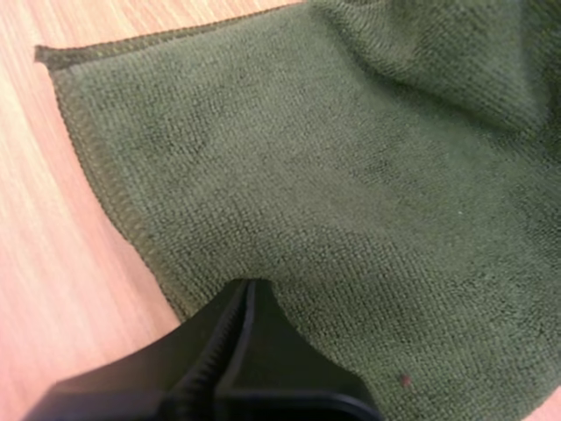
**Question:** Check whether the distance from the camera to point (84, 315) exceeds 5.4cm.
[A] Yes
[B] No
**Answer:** [A]

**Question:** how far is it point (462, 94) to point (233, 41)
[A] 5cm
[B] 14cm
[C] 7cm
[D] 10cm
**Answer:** [D]

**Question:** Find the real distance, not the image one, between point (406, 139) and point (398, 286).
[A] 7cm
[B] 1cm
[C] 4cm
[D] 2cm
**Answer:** [A]

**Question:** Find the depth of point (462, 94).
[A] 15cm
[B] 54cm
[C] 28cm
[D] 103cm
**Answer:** [A]

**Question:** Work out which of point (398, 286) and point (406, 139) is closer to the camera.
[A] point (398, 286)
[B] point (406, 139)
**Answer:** [A]

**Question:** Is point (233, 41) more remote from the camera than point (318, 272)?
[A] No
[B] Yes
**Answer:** [B]

